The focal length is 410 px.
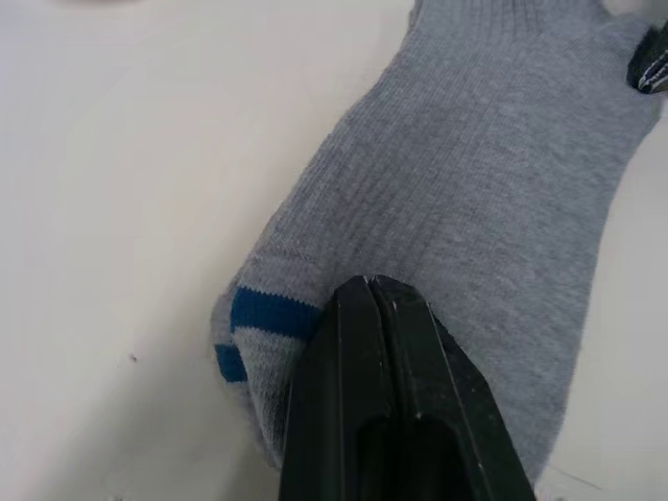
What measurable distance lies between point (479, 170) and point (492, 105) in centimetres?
2.5

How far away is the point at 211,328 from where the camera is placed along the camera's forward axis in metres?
0.099

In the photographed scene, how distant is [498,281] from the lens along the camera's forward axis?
96 mm

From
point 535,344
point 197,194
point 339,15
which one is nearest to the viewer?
point 535,344

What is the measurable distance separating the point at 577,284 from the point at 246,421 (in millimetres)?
84

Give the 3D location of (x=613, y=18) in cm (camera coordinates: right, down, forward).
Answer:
(9.7, -8.1, 14.2)

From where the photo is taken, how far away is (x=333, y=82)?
5.51 inches

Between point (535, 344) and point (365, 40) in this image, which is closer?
point (535, 344)

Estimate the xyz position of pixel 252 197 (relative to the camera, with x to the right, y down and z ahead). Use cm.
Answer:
(-2.3, -1.5, 11.6)

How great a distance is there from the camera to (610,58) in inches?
5.26

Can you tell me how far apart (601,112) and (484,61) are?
1.53 inches

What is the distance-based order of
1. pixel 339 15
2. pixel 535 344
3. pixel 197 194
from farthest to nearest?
1. pixel 339 15
2. pixel 197 194
3. pixel 535 344

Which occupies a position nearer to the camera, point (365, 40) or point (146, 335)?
point (146, 335)

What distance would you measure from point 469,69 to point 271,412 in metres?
0.114

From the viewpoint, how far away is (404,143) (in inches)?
4.41

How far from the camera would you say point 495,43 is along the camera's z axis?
0.439 feet

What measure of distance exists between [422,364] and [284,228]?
0.048 m

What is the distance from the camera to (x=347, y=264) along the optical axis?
0.312 ft

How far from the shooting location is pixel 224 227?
113 mm

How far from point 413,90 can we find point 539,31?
0.177ft

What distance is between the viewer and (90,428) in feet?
0.304

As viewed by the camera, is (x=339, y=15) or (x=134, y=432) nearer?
(x=134, y=432)

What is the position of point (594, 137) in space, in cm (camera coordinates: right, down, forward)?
(7.7, -3.3, 12.0)
